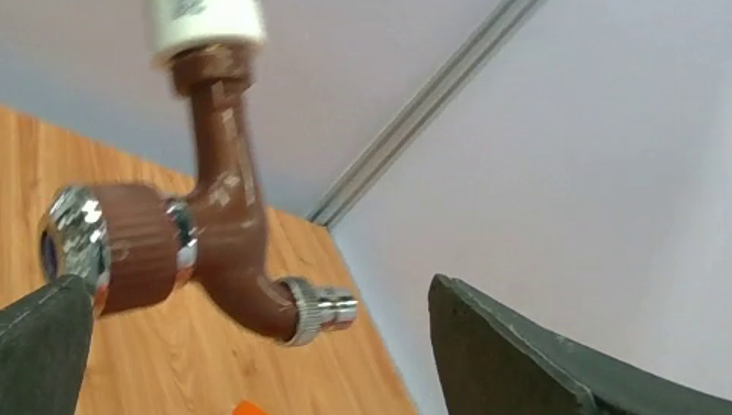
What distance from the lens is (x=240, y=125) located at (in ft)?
0.666

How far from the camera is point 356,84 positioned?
0.867 m

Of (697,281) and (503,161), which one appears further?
(503,161)

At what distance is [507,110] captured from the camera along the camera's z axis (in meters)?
0.853

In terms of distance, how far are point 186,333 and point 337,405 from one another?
0.600 ft

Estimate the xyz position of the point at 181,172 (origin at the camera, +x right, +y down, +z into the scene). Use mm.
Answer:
(-245, -46, 838)

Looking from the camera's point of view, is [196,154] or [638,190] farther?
[638,190]

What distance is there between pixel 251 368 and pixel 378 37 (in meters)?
0.446

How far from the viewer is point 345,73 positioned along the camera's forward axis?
33.43 inches

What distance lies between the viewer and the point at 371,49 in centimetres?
84.2

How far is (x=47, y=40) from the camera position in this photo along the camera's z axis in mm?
655

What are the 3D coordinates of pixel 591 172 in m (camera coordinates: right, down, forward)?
(0.241, -0.038, 0.756)

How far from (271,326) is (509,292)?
606 millimetres

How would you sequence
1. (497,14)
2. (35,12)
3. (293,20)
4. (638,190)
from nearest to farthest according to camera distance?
(35,12) → (638,190) → (293,20) → (497,14)

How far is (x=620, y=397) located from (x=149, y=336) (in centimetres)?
51.5

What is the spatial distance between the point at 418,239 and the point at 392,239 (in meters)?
0.044

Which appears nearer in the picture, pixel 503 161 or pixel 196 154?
pixel 196 154

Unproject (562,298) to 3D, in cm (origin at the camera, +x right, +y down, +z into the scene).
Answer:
(20.5, 9.8, 73.2)

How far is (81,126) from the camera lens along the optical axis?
0.737 meters

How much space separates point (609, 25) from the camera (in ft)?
2.615

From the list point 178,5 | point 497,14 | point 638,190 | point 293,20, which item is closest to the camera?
point 178,5

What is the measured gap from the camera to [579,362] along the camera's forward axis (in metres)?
0.100

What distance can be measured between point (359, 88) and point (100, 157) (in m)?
0.352
